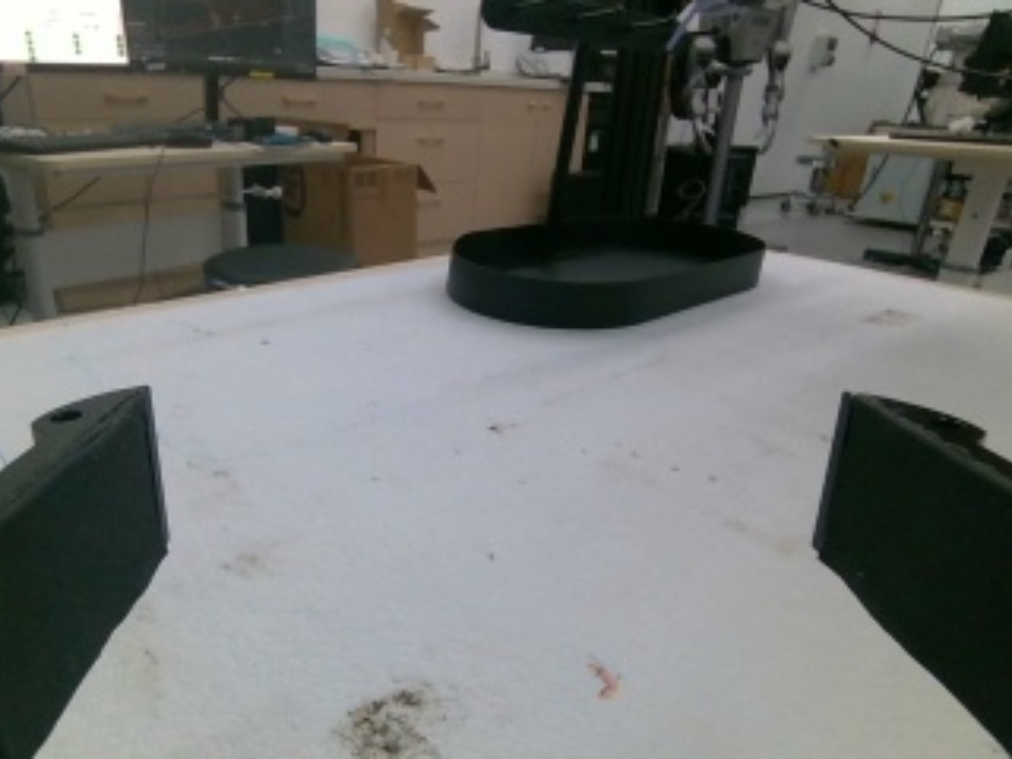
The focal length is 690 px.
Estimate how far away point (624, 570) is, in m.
0.21
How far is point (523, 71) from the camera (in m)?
3.29
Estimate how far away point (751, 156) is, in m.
3.84
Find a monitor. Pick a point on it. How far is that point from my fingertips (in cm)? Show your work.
Where the fingertips would meet: at (479, 425), depth: about 11.4 cm
Monitor: at (241, 39), depth: about 175.0 cm
Forward = object depth - fingertip depth = 175.0 - 11.4 = 163.6 cm
Right of the fingertips: about -46.9 cm
Down from the fingertips: about -87.9 cm
Straight-line distance = sqrt(forward^2 + right^2 + down^2) = sqrt(163.6^2 + (-46.9)^2 + (-87.9)^2) = 191.5 cm
